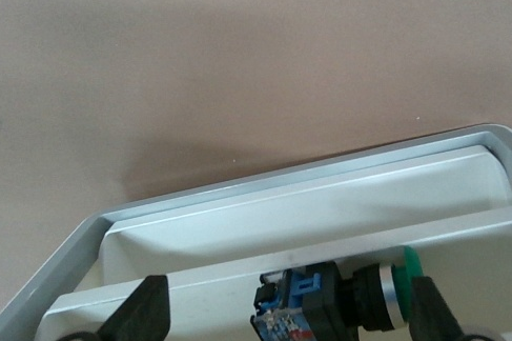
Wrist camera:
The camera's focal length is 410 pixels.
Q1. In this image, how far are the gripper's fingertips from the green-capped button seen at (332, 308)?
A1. Close to 1.8 centimeters.

